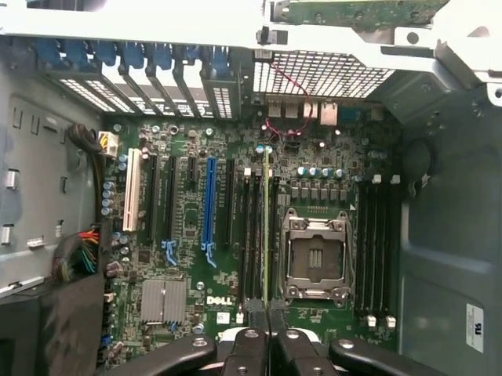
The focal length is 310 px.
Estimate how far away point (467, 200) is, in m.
0.232
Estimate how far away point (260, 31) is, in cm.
18.9
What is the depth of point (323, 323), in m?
0.328
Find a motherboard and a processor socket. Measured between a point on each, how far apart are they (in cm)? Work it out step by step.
Motherboard: at (229, 213), depth ≈ 32.9 cm
Processor socket: at (316, 260), depth ≈ 32.9 cm
Gap in the image plane ≈ 10.5 cm
Depth gap = 32.9 − 32.9 = 0.0 cm
Total distance = √(gap in the image plane² + depth gap²) = √(10.5² + 0.0²) = 10.5 cm
